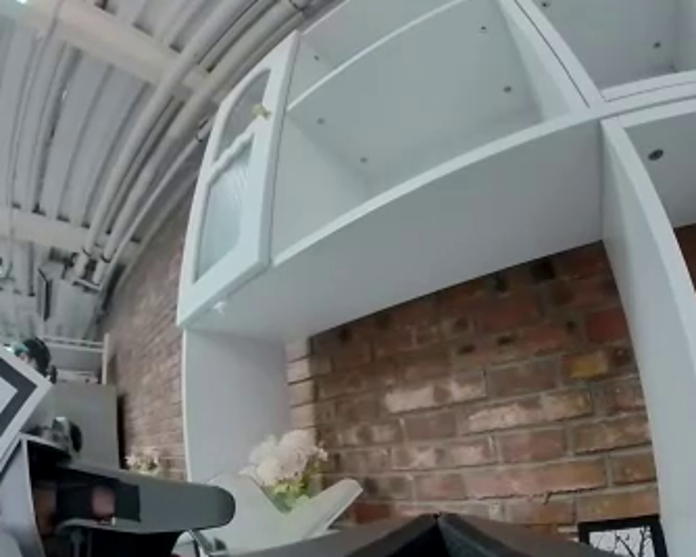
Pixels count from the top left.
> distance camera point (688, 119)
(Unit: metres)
0.166 metres
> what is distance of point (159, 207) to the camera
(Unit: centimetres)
224.8 centimetres
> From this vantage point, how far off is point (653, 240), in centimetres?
16.4 centimetres
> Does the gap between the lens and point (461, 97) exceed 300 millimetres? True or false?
true
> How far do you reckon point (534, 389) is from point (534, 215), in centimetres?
28.3 centimetres
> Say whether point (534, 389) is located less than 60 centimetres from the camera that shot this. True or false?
true
